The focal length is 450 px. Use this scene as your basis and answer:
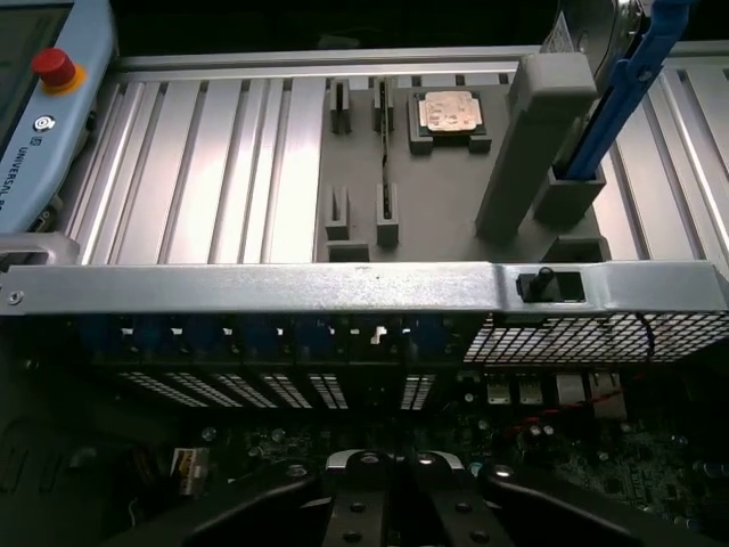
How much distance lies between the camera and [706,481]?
24.3 centimetres

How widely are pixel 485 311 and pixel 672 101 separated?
394 mm

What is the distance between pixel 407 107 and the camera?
15.46 inches

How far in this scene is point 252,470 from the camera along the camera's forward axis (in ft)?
0.841

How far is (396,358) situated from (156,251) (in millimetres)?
259

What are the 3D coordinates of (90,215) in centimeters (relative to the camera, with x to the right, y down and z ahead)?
(-22.9, -5.3, 37.3)

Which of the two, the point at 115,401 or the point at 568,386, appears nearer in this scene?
the point at 115,401

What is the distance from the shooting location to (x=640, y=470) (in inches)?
9.73

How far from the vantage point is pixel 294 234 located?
13.99 inches

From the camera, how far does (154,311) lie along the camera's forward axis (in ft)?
0.453

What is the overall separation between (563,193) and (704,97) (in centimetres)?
20.7

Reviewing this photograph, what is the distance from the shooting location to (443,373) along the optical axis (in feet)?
0.594

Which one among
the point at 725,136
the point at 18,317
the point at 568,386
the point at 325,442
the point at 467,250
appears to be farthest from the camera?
the point at 725,136

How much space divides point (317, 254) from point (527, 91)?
0.611 feet

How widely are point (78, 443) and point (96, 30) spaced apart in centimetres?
42.5

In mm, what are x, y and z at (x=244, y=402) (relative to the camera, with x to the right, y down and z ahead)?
(-65, 68, 245)

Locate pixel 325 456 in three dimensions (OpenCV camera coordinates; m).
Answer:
(-0.022, 0.102, 0.258)

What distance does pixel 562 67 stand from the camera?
21.5 cm

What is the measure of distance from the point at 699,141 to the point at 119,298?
0.447 metres

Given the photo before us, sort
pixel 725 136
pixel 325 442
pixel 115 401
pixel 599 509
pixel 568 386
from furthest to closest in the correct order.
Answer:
pixel 725 136 > pixel 325 442 > pixel 568 386 > pixel 115 401 > pixel 599 509

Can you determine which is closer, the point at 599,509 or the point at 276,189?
the point at 599,509

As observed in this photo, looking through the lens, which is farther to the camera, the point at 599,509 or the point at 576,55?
the point at 576,55

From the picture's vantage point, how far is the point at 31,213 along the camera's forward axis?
34.5 centimetres
